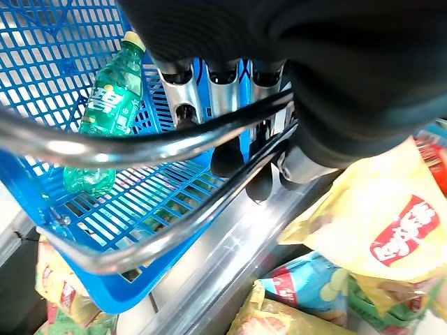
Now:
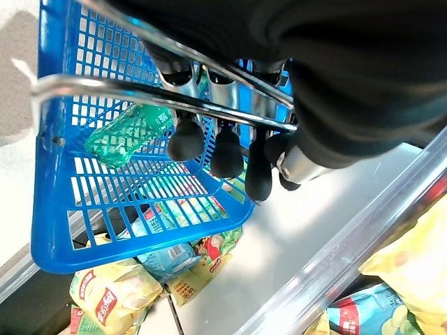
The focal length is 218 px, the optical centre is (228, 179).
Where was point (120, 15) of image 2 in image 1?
moved
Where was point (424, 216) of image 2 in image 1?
[342, 175]
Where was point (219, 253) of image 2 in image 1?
hidden
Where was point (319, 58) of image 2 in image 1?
on the gripper
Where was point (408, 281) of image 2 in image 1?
[326, 247]
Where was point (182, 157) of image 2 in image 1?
moved
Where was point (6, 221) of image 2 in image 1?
out of view
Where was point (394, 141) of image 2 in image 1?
on the gripper
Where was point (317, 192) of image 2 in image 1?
hidden
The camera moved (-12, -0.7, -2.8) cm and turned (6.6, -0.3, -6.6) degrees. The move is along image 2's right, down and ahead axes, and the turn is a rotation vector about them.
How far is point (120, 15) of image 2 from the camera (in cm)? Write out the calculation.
Same point in image 1: it moved, so can't triangulate
Depth ≈ 6.1 cm
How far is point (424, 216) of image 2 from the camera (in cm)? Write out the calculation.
Same point in image 1: (342, 175)
Lens distortion: small
Without the rotation = (342, 175) rotated by (-6.6, 0.3, 6.6) degrees = (343, 214)
Disparity in x = 343 - 424 = -81 px
Pixels from centre = 343 - 228 = 115 px
Depth = (focal length · move right - pixels from centre · move ahead) / disparity = (218 · (-12) - 115 · (-2.8)) / (-81) = (-2616 - (-322)) / (-81) = -2294 / (-81) = 28.3 cm
